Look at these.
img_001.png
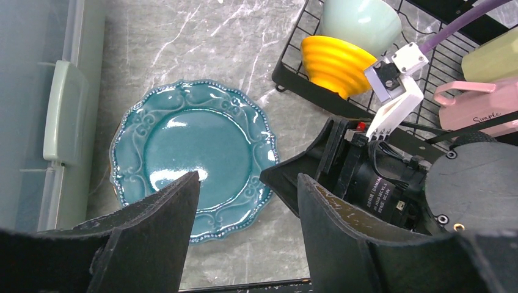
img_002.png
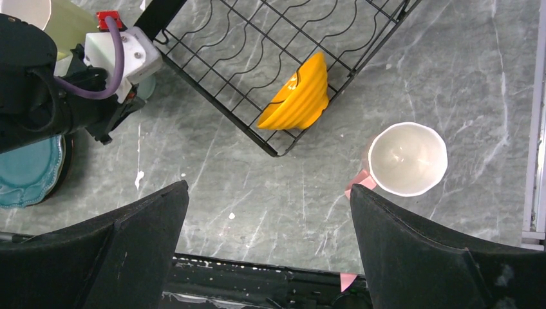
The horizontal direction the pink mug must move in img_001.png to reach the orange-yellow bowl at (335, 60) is left.
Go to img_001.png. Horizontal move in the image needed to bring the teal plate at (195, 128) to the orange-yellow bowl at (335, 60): right.
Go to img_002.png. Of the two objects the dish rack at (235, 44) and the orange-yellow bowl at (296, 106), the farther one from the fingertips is the dish rack.
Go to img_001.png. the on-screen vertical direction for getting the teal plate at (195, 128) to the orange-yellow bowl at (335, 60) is up
